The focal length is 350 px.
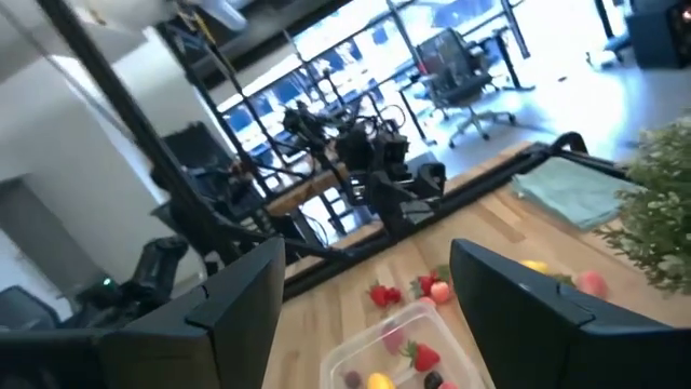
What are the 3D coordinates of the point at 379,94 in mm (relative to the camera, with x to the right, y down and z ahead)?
(410, -1237, 4326)

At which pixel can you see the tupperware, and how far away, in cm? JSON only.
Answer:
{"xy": [395, 341], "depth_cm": 53.0}

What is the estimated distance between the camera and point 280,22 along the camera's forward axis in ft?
14.14

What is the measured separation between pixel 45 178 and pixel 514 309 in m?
4.62

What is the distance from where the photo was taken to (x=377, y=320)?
598 millimetres

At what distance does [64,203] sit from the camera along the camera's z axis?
357.8 cm

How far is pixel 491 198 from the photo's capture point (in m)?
0.75

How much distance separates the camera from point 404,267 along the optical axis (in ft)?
2.29

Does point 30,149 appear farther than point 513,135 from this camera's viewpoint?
Yes

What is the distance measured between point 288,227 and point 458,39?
2.81m

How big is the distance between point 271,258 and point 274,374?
0.61m

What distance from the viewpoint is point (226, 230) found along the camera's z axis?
77.3cm

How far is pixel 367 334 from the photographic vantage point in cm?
55.3

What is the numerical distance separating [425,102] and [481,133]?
2.978ft

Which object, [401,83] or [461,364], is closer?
[461,364]

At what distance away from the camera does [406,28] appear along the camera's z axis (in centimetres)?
403.9

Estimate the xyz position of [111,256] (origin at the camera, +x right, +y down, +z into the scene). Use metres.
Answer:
(-2.528, 0.664, 3.752)

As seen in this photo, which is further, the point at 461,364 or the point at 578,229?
the point at 578,229
